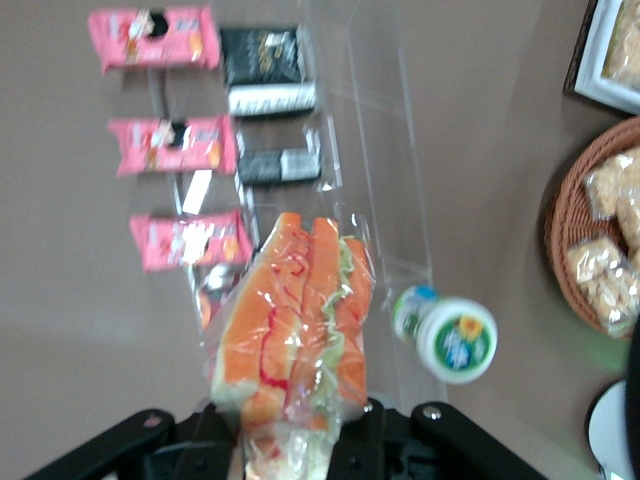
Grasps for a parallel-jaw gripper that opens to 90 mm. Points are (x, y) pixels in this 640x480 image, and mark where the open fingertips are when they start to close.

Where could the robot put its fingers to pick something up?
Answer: [[277, 143], [280, 200]]

